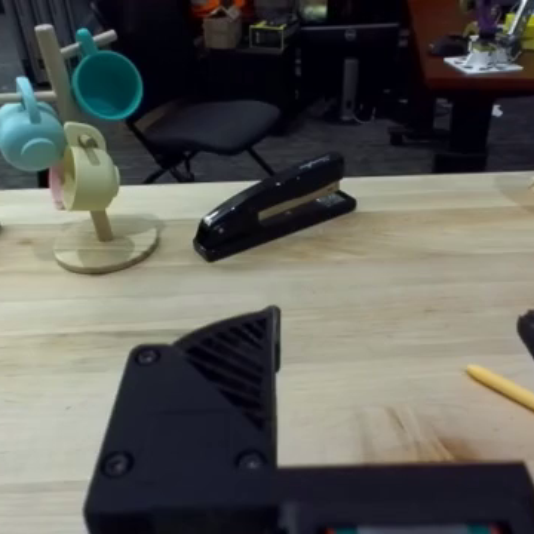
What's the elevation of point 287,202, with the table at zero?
Its height is 3.0 centimeters.

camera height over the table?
It's 29.9 centimeters up.

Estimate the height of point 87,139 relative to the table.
It's 12.7 centimeters up.

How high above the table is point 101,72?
It's 17.4 centimeters up.

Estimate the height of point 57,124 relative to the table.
Its height is 14.0 centimeters.

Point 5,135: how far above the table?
It's 13.8 centimeters up.

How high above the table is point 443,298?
Its height is 0.0 centimeters.

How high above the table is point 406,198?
It's 0.0 centimeters up.

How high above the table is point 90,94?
Its height is 15.8 centimeters.

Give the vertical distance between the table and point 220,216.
It's 3.6 centimeters up.

